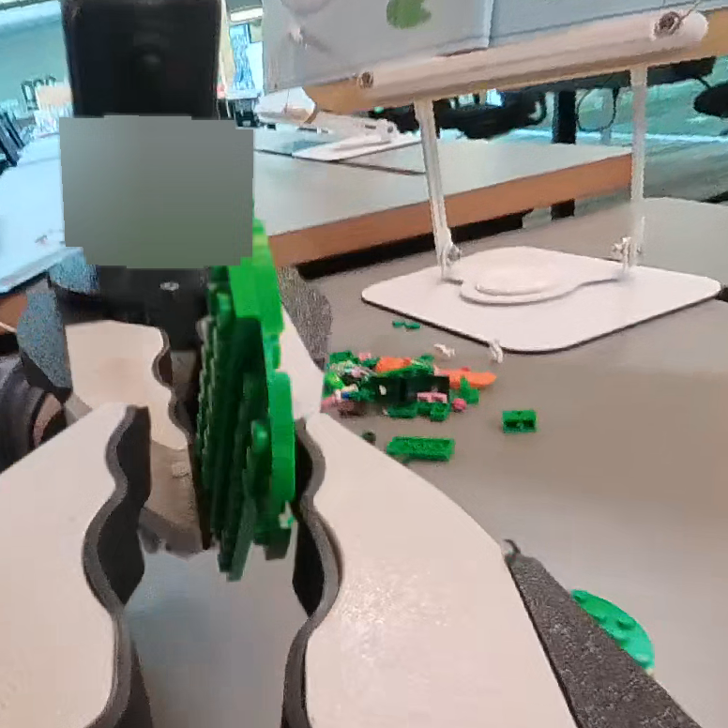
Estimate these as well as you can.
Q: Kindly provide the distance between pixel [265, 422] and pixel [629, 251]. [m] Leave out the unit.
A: 0.529
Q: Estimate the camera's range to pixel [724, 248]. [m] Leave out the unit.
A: 0.675
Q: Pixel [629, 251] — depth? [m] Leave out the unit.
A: 0.604
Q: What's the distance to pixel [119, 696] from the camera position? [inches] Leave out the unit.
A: 2.6
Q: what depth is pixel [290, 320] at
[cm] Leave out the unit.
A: 22.0
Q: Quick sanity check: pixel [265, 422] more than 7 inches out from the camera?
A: No
